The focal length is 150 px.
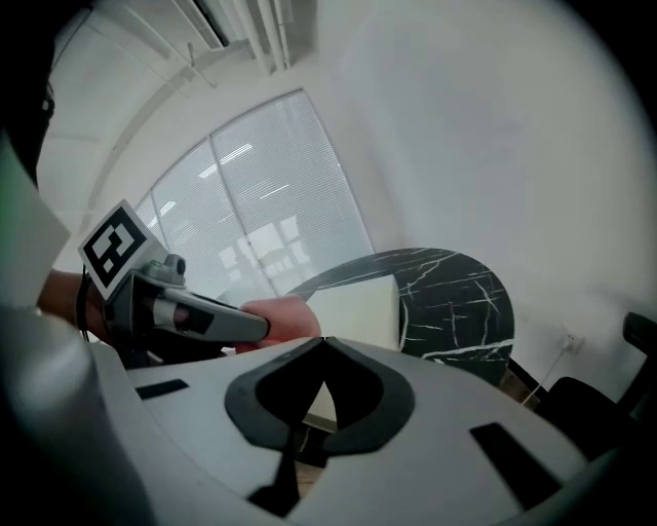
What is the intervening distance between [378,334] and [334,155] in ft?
4.914

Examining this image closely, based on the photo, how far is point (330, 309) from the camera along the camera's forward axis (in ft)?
1.099

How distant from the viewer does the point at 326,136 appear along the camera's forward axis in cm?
121.3

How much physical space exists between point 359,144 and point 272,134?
2.742 feet

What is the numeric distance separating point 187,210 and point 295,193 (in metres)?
1.249

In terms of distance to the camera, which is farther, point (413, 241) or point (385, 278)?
point (413, 241)

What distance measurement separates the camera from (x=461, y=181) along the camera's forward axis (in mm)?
501

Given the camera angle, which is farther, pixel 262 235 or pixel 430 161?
pixel 262 235

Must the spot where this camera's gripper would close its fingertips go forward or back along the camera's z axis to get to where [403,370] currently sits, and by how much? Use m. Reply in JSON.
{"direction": "back", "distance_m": 0.046}

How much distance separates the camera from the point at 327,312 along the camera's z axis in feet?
1.070

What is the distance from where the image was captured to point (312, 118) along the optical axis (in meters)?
1.180

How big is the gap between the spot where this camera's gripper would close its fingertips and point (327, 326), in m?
0.189

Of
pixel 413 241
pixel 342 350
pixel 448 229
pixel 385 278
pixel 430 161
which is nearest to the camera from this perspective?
pixel 342 350

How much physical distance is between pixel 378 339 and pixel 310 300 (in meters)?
0.255

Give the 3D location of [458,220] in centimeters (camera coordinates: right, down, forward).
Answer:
(64.1, -19.5, 61.3)

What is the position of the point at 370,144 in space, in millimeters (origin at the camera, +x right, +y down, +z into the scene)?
(375, -1008, 1143)

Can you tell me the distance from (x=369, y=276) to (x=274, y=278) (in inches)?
45.77

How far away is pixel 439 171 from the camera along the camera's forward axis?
60.2 centimetres

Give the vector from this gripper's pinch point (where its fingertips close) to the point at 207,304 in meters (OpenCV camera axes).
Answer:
(-0.094, -0.015, 0.003)

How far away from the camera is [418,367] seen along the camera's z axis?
0.201 feet

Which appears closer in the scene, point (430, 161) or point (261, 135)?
point (430, 161)

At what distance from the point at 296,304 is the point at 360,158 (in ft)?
4.719

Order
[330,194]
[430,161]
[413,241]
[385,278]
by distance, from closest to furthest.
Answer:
[385,278], [430,161], [413,241], [330,194]

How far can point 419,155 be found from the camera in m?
0.689

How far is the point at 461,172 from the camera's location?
47.9 centimetres

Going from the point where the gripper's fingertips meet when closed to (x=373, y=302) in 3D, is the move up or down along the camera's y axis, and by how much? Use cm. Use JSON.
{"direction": "down", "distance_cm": 3.0}

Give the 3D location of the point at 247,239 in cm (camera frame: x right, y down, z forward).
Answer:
(-76.8, -19.8, 140.9)
